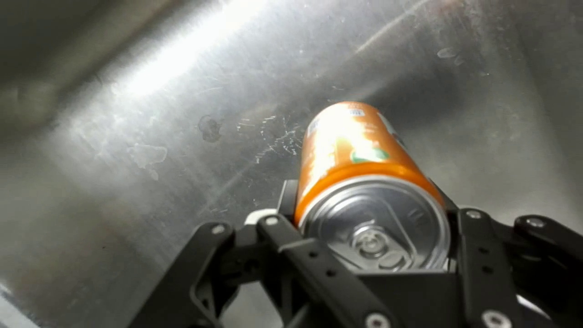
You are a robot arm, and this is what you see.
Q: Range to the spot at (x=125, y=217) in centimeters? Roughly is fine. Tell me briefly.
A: Roughly 32 cm.
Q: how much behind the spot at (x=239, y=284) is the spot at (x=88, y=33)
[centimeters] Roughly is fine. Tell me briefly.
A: The spot at (x=88, y=33) is farther by 13 cm.
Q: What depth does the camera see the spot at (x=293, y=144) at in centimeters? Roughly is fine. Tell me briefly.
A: Around 29 cm.
